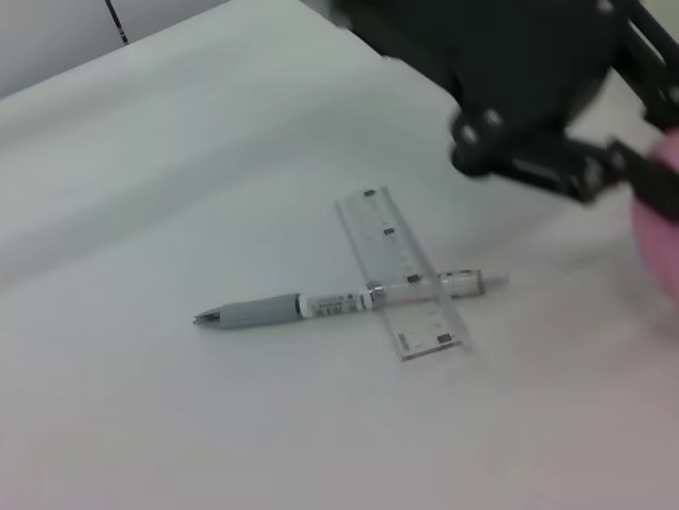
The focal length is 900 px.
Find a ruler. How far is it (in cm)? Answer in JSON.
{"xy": [426, 326], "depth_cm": 39.1}
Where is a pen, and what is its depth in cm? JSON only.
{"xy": [287, 308], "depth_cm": 42.0}
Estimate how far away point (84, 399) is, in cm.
42.3
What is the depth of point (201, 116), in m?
0.657
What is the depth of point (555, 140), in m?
0.318
